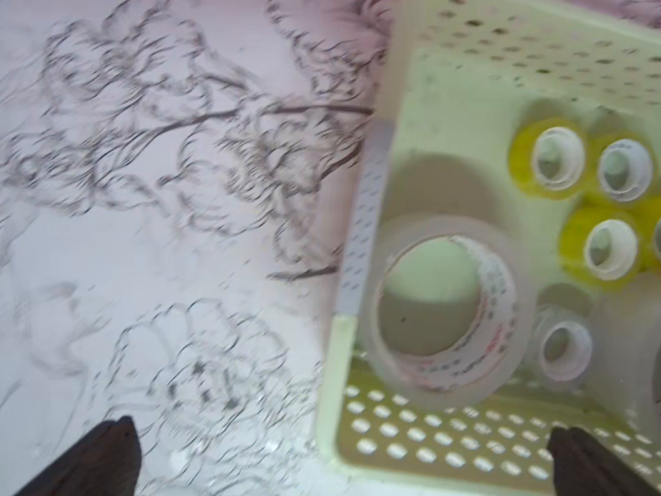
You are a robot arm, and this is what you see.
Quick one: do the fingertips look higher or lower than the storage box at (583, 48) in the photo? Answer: lower
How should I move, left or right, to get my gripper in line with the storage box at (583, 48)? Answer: right
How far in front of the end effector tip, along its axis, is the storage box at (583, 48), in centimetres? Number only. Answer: 15.9
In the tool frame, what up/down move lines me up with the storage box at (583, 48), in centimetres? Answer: up by 5.4
